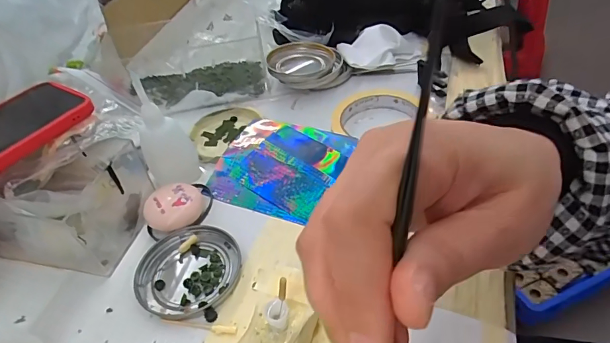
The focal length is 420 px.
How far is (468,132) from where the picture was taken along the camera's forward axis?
14.2 centimetres

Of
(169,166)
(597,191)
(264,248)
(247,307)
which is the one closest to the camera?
(597,191)

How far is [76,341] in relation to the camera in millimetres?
297

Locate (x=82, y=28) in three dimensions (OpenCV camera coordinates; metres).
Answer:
(-0.245, -0.157, 0.473)

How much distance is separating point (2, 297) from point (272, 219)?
0.719ft

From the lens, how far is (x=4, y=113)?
424 millimetres

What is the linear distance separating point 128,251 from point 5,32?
0.245 metres

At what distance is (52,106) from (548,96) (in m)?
0.454

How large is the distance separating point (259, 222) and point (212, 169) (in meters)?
0.082

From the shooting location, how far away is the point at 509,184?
0.461 feet

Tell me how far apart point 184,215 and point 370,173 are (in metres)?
0.262

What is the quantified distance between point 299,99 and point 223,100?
88 mm

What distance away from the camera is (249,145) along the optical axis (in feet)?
1.355

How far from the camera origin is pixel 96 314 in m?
0.311

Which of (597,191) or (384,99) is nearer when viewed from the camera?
(597,191)

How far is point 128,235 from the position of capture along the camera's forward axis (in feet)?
1.169

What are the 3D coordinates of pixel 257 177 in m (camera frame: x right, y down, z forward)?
(-0.044, 0.006, 0.391)

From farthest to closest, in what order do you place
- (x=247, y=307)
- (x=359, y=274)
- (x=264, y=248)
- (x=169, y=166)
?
(x=169, y=166), (x=264, y=248), (x=247, y=307), (x=359, y=274)

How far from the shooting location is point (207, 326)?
0.293 metres

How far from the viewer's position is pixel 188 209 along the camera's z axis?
351 mm

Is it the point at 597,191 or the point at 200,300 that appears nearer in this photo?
the point at 597,191

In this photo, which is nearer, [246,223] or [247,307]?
[247,307]

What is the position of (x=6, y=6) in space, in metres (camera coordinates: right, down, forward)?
(-0.278, -0.154, 0.404)
